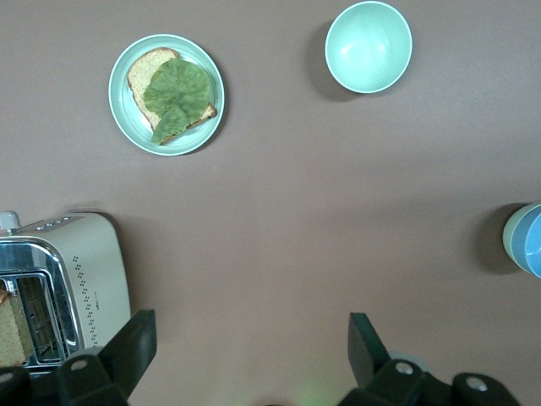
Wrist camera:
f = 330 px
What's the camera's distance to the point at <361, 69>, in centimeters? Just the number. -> 55.6
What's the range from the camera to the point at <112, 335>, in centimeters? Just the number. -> 57.2
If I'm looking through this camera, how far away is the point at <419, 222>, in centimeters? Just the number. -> 61.7
